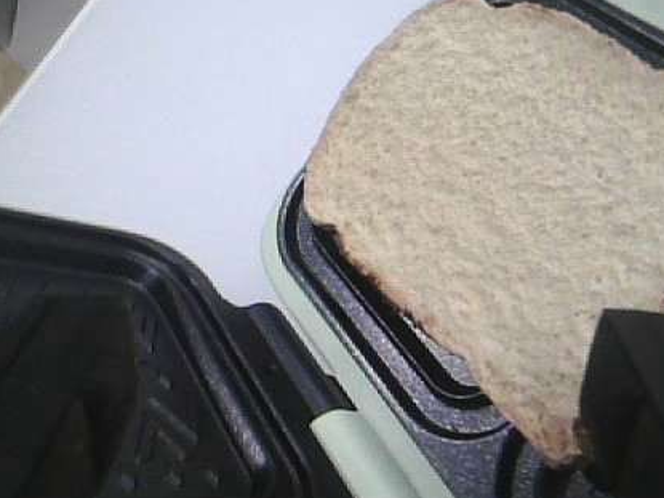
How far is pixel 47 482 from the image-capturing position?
7.9cm

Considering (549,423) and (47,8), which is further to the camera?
(47,8)

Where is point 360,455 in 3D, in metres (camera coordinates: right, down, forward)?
(0.008, 0.059, 0.234)

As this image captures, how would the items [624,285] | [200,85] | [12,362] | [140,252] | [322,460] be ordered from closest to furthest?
[12,362]
[624,285]
[322,460]
[140,252]
[200,85]

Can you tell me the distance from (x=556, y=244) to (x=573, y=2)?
87 mm

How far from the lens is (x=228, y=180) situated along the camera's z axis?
0.406 metres

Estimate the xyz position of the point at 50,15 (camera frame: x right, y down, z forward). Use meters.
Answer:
(-0.446, -0.370, 1.235)

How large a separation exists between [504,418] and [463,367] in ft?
0.064

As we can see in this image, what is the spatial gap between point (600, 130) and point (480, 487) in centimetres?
10.3

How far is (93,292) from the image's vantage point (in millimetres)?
246

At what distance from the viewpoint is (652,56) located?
0.224m

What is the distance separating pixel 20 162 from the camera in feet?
1.759

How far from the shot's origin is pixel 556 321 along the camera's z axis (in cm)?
20.3

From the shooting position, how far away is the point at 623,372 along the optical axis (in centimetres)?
9.5

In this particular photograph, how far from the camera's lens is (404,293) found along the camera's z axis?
0.235 metres

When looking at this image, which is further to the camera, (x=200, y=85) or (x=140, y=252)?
(x=200, y=85)

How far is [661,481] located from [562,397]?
0.117 metres

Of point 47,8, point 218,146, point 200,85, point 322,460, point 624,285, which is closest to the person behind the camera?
point 624,285

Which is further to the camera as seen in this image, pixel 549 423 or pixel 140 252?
pixel 140 252

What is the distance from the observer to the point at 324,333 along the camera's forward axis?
0.269 meters

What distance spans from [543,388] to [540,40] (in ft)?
0.332

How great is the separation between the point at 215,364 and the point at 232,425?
0.024 meters

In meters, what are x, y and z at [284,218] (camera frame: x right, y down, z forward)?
(-0.018, -0.011, 0.294)
